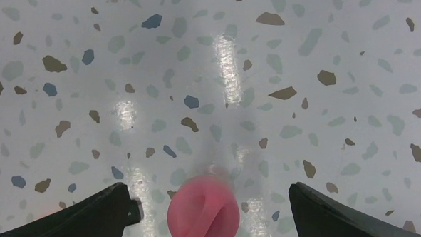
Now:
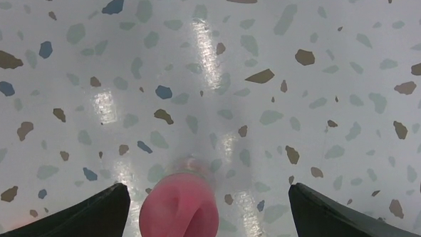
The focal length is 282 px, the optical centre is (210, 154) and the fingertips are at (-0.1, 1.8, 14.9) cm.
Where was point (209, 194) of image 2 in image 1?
[231, 196]
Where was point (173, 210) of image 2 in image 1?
[199, 207]
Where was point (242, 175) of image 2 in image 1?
[259, 185]
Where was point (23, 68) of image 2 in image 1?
[67, 72]
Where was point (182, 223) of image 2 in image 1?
[206, 219]
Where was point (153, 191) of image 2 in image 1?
[180, 190]
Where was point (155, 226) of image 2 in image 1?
[181, 220]
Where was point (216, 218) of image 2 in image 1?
[237, 218]
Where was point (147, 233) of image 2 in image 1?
[174, 226]
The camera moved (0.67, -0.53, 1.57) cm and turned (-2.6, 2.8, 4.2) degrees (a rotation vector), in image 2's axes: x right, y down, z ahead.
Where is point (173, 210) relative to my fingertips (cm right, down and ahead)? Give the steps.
Match in image 1: (199, 207)
Lens distortion: small
Corrected for the turn = (199, 207) rotated by (2.6, -2.8, -4.2) degrees = (189, 195)
Disparity in x = 189 - 173 = 16 px
Pixels from centre = 189 - 210 = -21 px
Depth = (focal length * move right - pixels from centre * move ahead) / disparity = (282 * 0.67 - (-21) * 1.57) / 16 = (188.94 - (-32.97)) / 16 = 221.91 / 16 = 13.9 cm
Right of the camera = (x - centre x) * depth / focal length = (173 - 210) * 13.9 / 282 = -1.8 cm
Down from the camera = (y - centre y) * depth / focal length = (210 - 154) * 13.9 / 282 = 2.8 cm
From the fingertips = (right, down, depth) - fingertips = (-1.8, 2.8, 13.9) - (-0.1, 1.8, 14.9) = (-1.7, 1.0, -1.0) cm
Between the fingers? yes
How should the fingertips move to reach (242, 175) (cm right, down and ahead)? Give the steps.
Match in image 1: (259, 185)
Lens distortion: small
Corrected for the turn = (259, 185) rotated by (2.6, -2.8, -4.2) degrees = (246, 169)
Disparity in y = 169 - 175 = -6 px, too small to triangulate
Depth: about 26.7 cm
Right of the camera = (x - centre x) * depth / focal length = (242 - 210) * 26.7 / 282 = 3.0 cm
Down from the camera = (y - centre y) * depth / focal length = (175 - 154) * 26.7 / 282 = 2.0 cm
From the fingertips = (right, down, depth) - fingertips = (3.0, 2.0, 26.7) - (-0.1, 1.8, 14.9) = (3.1, 0.2, 11.8) cm
Between the fingers? no
